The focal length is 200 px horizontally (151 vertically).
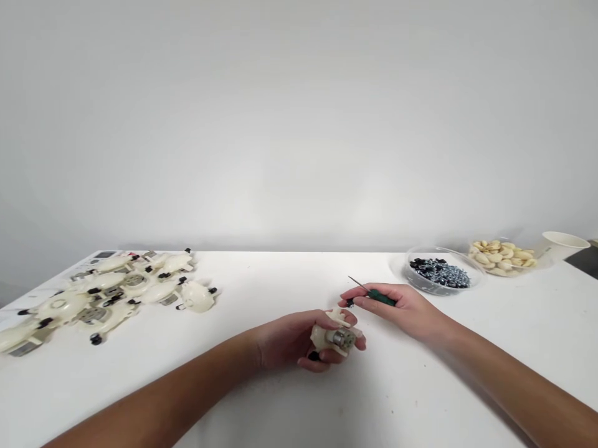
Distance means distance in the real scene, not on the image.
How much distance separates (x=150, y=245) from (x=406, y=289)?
0.725 metres

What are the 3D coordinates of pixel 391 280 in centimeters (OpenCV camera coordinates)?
(20.1, 16.2, 41.8)

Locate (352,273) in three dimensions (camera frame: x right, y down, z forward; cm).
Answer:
(12.1, 14.9, 43.8)

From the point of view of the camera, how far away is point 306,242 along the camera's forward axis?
58.6 cm

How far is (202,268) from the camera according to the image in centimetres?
48.0

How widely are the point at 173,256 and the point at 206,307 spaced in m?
0.195

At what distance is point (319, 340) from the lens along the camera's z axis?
257 mm

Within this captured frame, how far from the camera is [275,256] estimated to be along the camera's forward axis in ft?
1.654

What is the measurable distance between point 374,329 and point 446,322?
0.122 m

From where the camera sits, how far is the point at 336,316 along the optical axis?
28.1cm

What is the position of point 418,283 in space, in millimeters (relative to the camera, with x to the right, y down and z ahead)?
(239, 159, 384)

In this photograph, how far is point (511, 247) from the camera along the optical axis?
42.3 cm

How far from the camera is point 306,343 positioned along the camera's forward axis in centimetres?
27.6

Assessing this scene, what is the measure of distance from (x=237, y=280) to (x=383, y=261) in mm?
345

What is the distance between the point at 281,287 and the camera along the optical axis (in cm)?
40.6

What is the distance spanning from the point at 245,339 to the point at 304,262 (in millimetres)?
237

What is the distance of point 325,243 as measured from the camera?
591 mm
